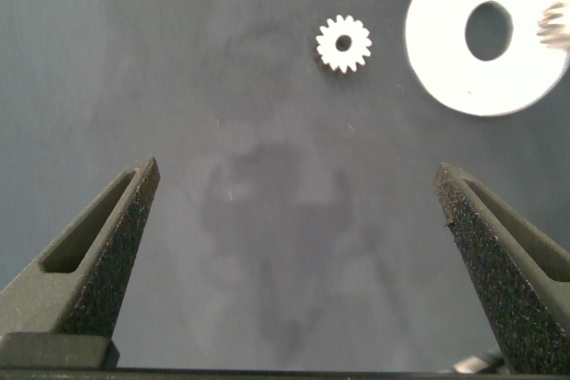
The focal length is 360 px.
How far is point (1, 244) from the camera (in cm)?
31.5
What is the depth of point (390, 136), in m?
0.320
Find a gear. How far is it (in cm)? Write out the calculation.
Pixel: (344, 41)
Opposite edges: (336, 17), (350, 68)
Size in pixels = √((350 - 336)² + (68 - 17)²) = 53 px
True size ≈ 4.4 cm
Depth = focal length × true size / size in pixels = 360 × 4.4 / 53 = 29.9 cm
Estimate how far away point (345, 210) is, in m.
0.326
